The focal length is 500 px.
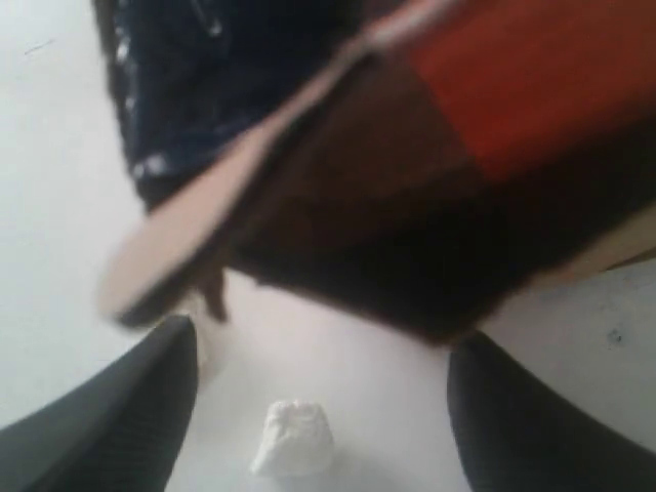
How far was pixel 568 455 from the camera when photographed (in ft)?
0.230

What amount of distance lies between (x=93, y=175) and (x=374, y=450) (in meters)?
0.184

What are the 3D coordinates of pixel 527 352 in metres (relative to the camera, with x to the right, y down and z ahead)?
(0.075, 0.048, 0.189)

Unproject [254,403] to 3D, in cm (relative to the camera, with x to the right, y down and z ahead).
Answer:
(-2.5, 6.2, 17.4)

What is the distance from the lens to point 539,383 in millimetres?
92

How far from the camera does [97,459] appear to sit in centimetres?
6.9

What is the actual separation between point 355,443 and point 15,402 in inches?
4.53

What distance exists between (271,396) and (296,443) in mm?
32

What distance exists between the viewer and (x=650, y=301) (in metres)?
0.206

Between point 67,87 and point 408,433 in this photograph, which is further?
point 67,87

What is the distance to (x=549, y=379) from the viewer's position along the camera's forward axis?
0.595 ft

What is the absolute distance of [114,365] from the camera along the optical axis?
90 millimetres

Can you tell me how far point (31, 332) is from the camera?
0.191 metres

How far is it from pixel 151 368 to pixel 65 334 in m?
0.123

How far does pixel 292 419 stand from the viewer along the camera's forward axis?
15.1 cm

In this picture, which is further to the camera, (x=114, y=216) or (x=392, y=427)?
(x=114, y=216)

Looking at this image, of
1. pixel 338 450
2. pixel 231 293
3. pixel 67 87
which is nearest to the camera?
pixel 338 450
